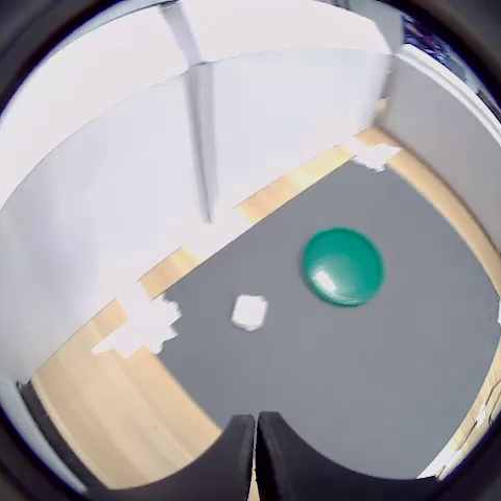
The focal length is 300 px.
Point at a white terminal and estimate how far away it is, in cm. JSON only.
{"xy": [249, 311], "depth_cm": 25.1}
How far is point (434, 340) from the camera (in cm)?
24.1
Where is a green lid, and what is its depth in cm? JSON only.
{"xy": [343, 267], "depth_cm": 28.1}
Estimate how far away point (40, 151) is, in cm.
9.9
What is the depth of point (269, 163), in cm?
30.4
